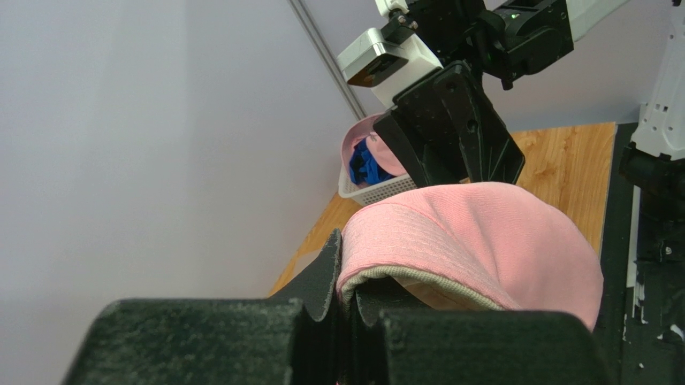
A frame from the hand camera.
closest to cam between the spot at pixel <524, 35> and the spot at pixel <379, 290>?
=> The spot at pixel <379, 290>
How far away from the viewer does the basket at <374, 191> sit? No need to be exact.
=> 86 cm
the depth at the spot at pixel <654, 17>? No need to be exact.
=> 63 cm
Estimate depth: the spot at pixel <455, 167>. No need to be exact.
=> 30 cm
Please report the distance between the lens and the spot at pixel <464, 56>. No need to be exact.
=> 32 cm
